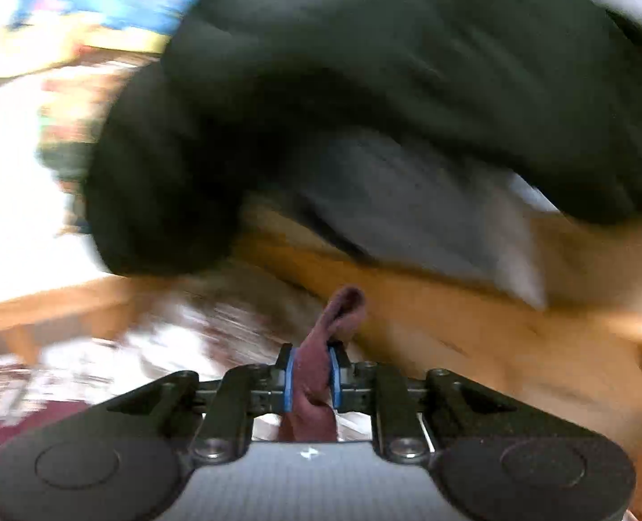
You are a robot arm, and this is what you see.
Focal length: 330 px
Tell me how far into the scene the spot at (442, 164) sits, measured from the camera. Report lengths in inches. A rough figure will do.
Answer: The spot at (442, 164) sits about 7 inches away.
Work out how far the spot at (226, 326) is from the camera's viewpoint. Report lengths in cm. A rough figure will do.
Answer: The camera is 40 centimetres from the spot at (226, 326).
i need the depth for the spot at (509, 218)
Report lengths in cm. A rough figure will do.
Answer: Looks like 17 centimetres.
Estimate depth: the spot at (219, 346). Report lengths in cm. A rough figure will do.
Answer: Somewhere near 38 centimetres.
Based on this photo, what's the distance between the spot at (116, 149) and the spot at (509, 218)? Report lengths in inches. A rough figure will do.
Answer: Approximately 14 inches.
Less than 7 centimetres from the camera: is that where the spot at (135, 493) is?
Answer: Yes
